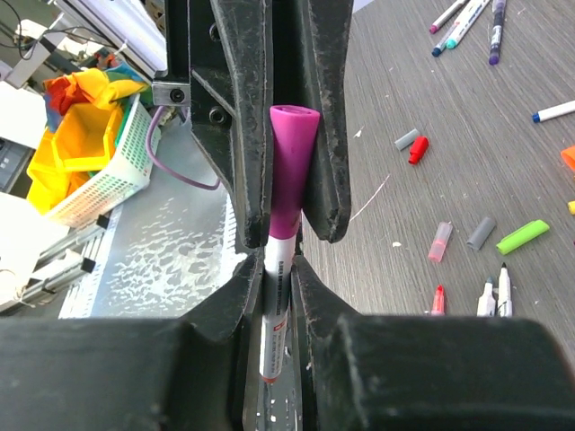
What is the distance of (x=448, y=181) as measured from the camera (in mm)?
380

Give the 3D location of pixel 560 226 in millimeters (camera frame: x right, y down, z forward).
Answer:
(238, 6, 299)

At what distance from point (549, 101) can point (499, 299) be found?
0.724ft

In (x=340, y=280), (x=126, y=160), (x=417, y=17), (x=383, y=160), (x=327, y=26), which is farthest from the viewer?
(x=126, y=160)

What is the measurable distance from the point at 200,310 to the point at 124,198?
2.654ft

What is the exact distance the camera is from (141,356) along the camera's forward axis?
3.2cm

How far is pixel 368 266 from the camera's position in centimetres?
38.5

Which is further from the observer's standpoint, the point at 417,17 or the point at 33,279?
the point at 33,279

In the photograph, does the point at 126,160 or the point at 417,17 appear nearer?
the point at 417,17

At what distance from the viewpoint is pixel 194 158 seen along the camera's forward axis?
74.0 cm

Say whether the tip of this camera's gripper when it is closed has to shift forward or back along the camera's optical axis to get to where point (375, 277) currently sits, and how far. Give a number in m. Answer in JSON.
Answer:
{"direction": "forward", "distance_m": 0.225}

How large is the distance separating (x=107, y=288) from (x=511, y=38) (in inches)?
29.71

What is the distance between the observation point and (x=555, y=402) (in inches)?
1.16

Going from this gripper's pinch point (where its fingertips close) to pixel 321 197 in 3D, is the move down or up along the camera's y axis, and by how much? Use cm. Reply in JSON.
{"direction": "up", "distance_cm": 2.4}

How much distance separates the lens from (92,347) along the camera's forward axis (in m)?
0.03

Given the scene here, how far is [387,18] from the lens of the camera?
1.945 feet

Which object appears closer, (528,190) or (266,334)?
(266,334)

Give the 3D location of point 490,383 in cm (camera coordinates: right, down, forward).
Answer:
(1.8, 1.4, 3.0)

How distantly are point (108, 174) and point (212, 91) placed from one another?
27.57 inches

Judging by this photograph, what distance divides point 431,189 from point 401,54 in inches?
10.17

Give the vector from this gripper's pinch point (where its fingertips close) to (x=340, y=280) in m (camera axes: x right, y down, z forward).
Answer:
(0.067, 0.051, 0.248)

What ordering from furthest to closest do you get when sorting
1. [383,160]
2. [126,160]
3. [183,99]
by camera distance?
1. [126,160]
2. [383,160]
3. [183,99]

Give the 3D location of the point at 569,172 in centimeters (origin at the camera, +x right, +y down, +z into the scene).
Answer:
(25.9, -4.2, 31.6)

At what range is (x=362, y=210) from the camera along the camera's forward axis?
427 mm

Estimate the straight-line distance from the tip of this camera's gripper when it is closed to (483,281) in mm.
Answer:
246

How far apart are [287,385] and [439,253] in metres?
0.21

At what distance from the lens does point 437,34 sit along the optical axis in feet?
1.65
